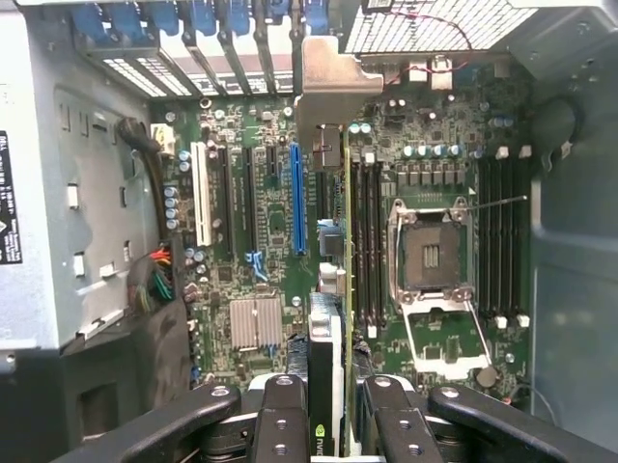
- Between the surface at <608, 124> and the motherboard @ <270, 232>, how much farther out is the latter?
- 3.3 inches
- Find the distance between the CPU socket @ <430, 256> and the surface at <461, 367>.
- 3.7 inches
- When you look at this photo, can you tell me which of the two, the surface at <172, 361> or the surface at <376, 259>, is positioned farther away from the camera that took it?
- the surface at <376, 259>
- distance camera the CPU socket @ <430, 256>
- 13.3 inches
